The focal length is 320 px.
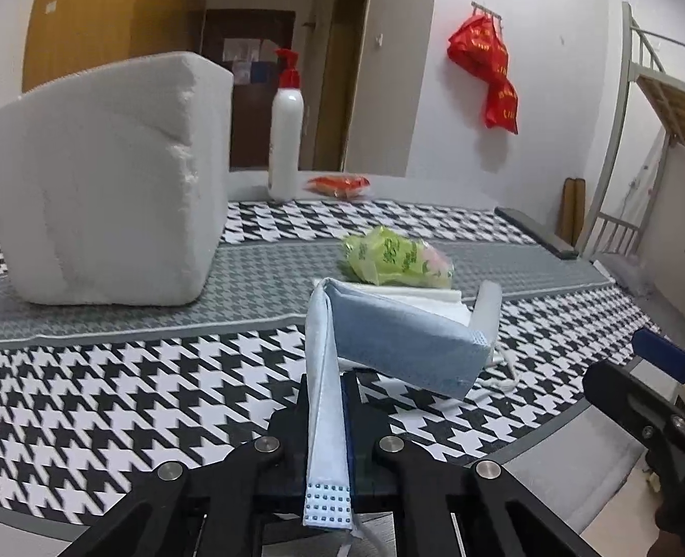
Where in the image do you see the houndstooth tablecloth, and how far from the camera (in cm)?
(119, 396), 12.8 cm

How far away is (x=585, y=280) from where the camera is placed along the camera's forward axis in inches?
14.10

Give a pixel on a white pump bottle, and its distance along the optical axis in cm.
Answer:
(286,145), 35.7 cm

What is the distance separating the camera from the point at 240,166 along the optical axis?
3.599 metres

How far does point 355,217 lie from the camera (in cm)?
38.2

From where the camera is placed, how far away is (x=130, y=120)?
12.5 cm

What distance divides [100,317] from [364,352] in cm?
18.5

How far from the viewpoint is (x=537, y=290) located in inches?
11.67

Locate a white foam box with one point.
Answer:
(110,175)

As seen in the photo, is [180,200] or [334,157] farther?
[334,157]

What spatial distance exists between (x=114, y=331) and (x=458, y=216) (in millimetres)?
462

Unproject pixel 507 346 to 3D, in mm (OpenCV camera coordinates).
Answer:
(125, 49, 210)

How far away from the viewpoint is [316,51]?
2.588m

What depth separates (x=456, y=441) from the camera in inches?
5.48

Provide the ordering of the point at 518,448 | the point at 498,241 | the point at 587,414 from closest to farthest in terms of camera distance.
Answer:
the point at 518,448, the point at 587,414, the point at 498,241

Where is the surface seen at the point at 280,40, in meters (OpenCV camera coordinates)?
(-0.673, -2.835, 2.882)

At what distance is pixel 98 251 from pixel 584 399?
0.352 m

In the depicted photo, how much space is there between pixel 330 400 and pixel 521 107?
193.1 centimetres

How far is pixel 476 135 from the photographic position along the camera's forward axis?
1.414 metres

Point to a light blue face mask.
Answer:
(396, 333)
